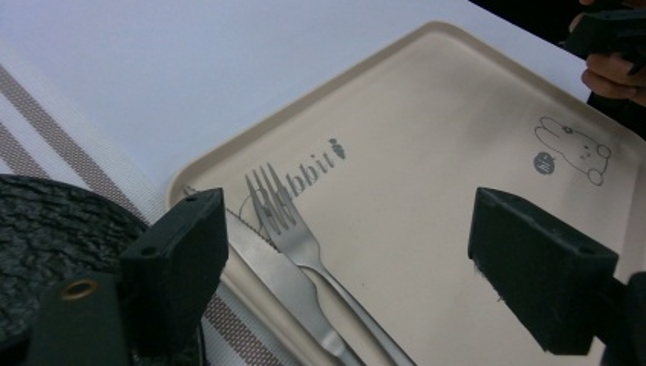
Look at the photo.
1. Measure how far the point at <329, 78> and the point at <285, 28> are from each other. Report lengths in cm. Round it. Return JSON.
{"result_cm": 10}
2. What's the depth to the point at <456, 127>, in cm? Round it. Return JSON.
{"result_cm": 30}
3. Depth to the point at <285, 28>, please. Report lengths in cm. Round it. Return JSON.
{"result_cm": 34}
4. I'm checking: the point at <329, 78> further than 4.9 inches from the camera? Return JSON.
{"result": true}
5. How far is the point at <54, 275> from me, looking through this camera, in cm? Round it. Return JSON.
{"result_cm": 15}
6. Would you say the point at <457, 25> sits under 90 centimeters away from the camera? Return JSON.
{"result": true}
